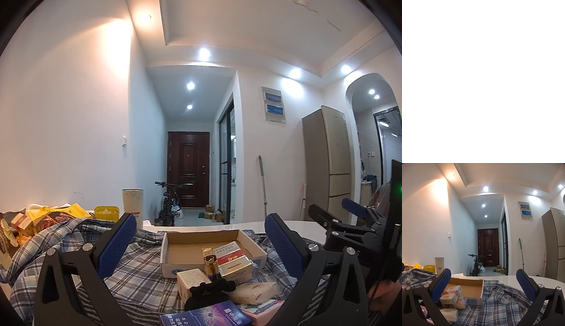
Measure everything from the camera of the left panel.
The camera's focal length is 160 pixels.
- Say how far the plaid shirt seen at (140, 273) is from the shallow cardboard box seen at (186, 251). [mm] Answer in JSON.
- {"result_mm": 158}
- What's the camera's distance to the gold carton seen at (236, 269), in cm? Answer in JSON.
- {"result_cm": 21.1}
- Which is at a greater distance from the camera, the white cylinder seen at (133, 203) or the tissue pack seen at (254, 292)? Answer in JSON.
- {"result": "white cylinder"}
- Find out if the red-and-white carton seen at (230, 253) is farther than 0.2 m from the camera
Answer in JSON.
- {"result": true}
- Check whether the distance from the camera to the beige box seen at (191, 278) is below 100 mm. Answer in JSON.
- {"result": false}
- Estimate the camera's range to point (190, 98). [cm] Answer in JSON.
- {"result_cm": 282.5}
